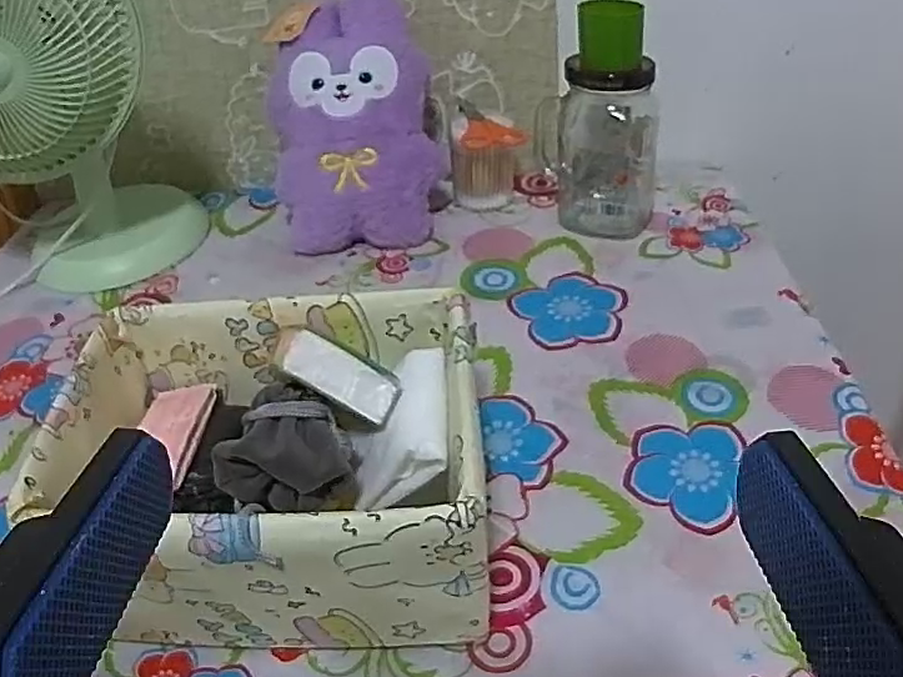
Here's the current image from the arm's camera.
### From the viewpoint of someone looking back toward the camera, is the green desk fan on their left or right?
right

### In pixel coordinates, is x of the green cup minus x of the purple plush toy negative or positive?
positive

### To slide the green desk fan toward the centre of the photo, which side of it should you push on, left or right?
left

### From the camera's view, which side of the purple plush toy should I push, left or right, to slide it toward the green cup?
left

